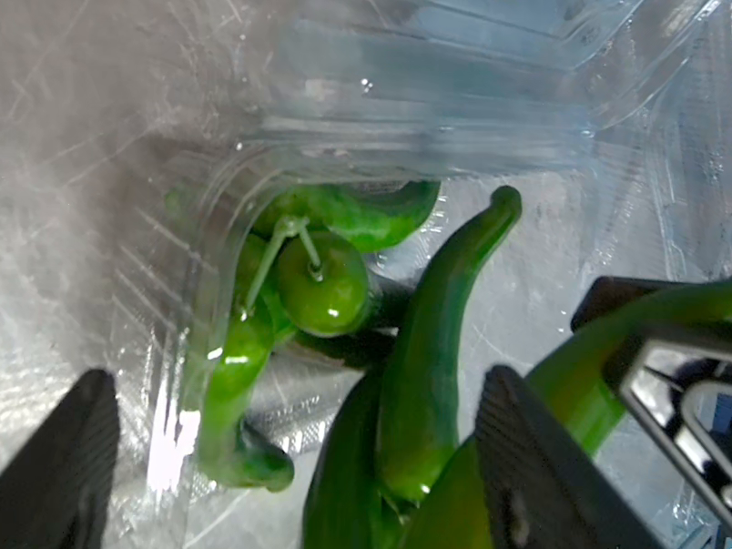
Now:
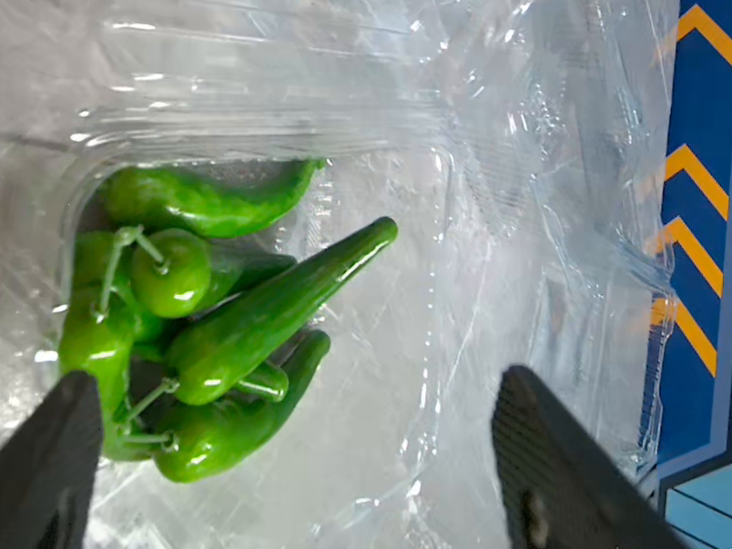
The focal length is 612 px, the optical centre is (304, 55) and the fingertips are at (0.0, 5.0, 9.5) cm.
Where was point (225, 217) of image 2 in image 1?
[363, 230]
